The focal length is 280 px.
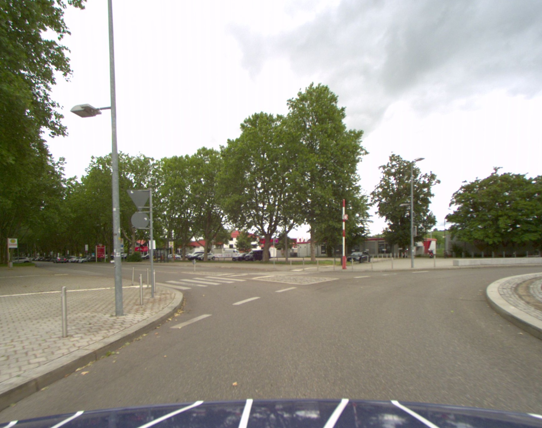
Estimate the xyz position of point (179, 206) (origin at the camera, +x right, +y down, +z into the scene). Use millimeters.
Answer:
(-15567, -1106, 47352)

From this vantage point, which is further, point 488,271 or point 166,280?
point 488,271

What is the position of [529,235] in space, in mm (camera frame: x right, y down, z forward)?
(29419, 2764, 34806)

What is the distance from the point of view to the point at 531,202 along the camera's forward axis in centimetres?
3553

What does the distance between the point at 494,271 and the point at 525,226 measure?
2028 cm

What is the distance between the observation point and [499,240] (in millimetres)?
36843

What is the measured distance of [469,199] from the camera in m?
40.5

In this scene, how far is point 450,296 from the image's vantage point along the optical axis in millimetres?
10325

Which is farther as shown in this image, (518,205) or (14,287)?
(518,205)

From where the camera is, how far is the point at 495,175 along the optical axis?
4063 cm

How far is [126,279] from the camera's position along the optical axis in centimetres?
1849

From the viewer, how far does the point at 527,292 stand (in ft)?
32.7

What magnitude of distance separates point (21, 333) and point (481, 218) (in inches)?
1807

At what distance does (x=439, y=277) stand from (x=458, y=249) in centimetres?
3296

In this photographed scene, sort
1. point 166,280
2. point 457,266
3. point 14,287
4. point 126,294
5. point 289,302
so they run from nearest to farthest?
point 289,302
point 126,294
point 14,287
point 166,280
point 457,266

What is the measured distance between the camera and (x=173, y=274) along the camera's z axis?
69.9 feet

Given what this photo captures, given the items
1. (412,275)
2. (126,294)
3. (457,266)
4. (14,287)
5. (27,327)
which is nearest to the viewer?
(27,327)

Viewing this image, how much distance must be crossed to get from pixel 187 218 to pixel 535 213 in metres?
49.8

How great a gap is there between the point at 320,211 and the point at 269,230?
7.64 m

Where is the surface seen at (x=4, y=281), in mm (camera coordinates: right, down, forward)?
(-16603, 4104, 15909)

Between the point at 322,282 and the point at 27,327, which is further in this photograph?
the point at 322,282

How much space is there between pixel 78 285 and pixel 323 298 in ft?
40.4

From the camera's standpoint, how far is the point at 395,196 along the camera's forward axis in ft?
150
